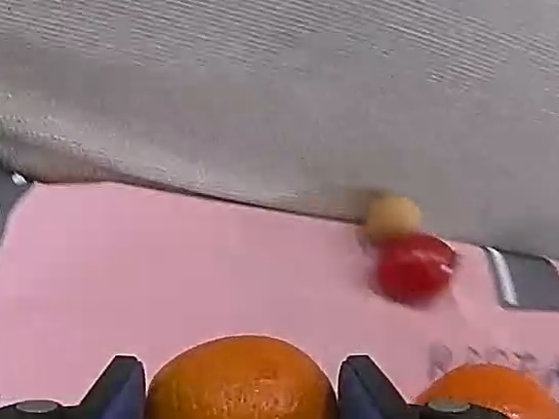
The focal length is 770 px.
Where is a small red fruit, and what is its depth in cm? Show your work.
Location: (413, 265)
Endpoints: (375, 268), (454, 268)
Size in the image = 454 − 375 = 79 px
Real size ≈ 3.6 cm
Distance = focal length × real size ÷ size in the image = 770 × 3.6 ÷ 79 = 35.1 cm
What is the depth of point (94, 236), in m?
0.305
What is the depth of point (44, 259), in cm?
28.6
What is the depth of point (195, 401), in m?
0.139
